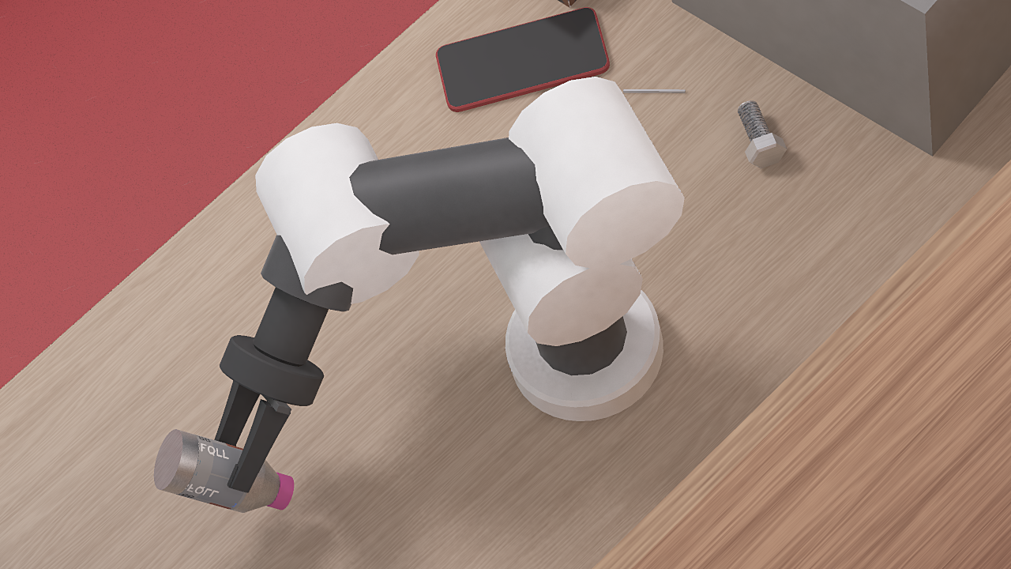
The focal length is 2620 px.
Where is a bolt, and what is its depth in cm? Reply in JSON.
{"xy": [760, 137], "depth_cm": 233.9}
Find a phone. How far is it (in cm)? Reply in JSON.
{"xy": [522, 59], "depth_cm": 245.3}
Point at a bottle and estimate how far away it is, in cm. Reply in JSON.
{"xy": [212, 473], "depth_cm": 217.0}
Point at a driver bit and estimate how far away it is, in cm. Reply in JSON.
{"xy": [655, 91], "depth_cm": 241.6}
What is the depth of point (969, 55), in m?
2.276
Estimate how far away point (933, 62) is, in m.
2.219
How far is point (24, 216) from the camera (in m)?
3.321
